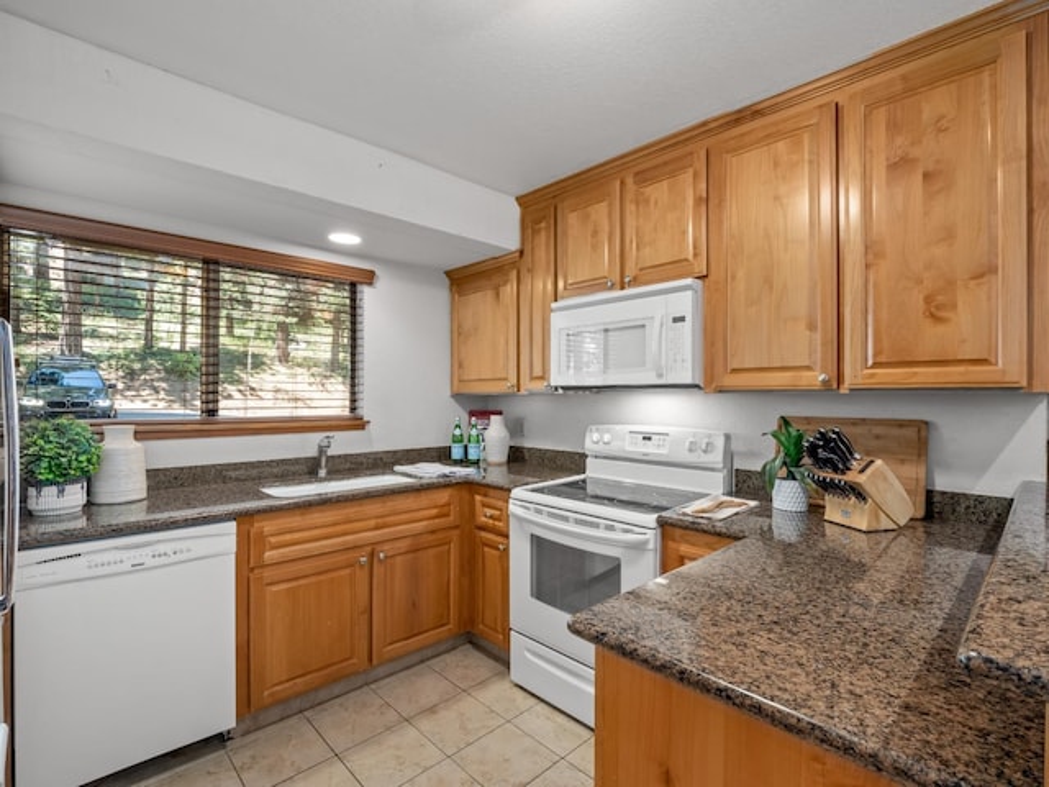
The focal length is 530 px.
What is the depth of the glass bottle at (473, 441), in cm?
326.8
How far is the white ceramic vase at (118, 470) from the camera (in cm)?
203.7
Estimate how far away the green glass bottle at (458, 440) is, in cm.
331.2
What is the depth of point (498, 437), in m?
3.184
